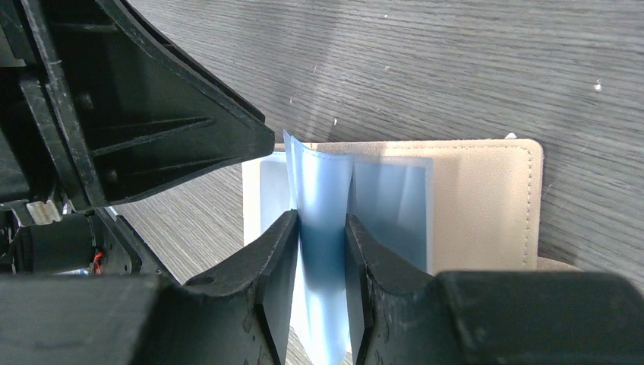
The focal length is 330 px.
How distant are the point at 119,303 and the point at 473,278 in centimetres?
3.6

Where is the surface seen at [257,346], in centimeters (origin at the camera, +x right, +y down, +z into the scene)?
(-1.4, 3.4, 6.8)

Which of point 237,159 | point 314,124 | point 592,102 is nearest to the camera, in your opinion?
point 592,102

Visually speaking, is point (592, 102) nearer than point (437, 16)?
Yes

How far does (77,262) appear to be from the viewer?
0.339 m

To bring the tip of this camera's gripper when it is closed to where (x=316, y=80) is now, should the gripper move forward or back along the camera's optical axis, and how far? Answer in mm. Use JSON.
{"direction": "forward", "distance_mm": 26}

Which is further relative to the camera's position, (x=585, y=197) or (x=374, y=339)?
(x=585, y=197)

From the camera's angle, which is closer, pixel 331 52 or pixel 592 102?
pixel 592 102

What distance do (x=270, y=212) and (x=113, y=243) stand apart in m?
0.237

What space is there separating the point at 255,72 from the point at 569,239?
181mm

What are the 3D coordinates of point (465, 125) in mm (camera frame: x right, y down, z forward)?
(56, -23, 130)

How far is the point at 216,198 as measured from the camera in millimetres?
235

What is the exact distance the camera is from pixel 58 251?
0.325m

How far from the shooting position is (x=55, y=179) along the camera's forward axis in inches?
4.31

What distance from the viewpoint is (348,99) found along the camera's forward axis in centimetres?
16.3

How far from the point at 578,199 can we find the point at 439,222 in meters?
0.047

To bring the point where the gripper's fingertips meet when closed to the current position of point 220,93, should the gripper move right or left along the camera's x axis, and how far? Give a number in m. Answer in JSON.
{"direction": "left", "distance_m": 0.040}

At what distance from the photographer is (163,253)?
0.951 feet

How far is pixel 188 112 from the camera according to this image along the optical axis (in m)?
0.133

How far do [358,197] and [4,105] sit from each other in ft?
0.414

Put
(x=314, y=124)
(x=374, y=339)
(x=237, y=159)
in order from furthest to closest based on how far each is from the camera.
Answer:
(x=314, y=124) > (x=237, y=159) > (x=374, y=339)

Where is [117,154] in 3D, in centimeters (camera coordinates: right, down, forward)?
(-8.0, -1.1, 12.6)

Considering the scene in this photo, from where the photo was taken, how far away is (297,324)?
7.18 inches

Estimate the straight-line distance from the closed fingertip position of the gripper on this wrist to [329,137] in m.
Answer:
0.047

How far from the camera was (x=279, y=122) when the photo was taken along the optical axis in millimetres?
194

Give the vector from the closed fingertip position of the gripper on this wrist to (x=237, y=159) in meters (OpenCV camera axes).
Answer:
(-0.038, -0.028, 0.007)

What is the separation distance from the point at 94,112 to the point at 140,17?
1.70 inches
